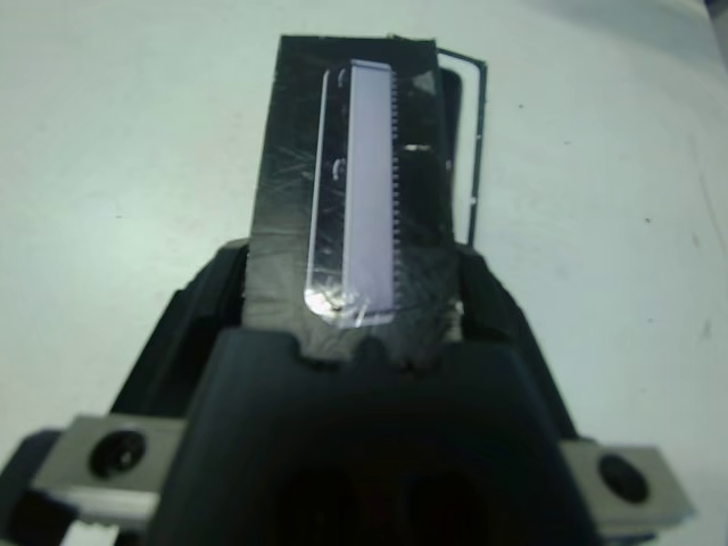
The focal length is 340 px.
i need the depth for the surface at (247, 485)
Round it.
4 cm
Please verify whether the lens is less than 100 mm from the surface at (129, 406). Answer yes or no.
Yes
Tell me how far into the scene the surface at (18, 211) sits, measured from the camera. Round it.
12 cm
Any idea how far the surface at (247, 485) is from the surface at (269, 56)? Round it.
19 cm
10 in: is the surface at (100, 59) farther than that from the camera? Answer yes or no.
No
